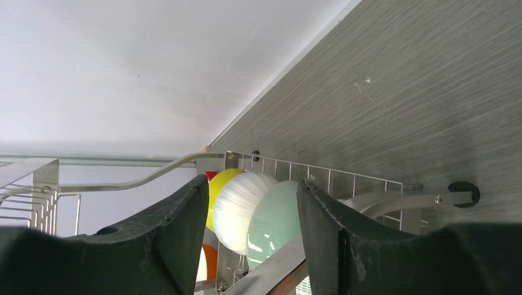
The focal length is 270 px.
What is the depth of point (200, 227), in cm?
12.4
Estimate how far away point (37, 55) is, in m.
0.413
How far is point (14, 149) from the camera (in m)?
0.725
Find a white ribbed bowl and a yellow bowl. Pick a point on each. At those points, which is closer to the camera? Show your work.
White ribbed bowl: at (244, 190), depth ≈ 34.1 cm
Yellow bowl: at (221, 178), depth ≈ 39.2 cm
Comparison: 34.1 < 39.2
Answer: white ribbed bowl
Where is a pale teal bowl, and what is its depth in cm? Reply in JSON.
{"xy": [274, 227], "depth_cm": 26.2}
